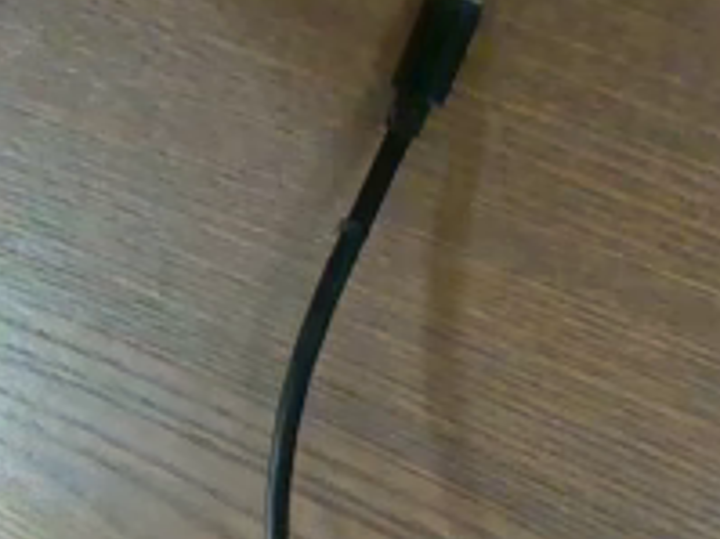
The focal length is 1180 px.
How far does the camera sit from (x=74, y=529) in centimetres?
25.9

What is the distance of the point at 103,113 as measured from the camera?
0.238 meters

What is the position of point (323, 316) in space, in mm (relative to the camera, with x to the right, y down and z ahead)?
(-7, 8, 210)

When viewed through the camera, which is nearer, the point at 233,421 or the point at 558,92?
the point at 558,92

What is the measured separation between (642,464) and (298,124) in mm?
88

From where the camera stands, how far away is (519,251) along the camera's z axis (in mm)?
214

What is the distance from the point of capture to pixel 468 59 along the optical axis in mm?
211

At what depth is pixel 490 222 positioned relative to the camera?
0.705 feet

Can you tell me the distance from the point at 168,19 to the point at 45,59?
3.1 cm

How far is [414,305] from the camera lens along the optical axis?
22.3 cm

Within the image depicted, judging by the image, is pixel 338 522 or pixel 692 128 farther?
pixel 338 522

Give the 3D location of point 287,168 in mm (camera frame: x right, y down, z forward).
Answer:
(-14, -20, 226)

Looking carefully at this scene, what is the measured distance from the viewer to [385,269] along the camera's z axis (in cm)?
22.3

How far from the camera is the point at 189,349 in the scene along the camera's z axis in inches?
9.47

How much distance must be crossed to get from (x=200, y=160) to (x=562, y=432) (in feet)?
0.284

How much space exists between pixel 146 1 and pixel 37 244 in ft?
0.190

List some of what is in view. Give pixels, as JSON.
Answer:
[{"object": "cable", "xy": [284, 461]}]
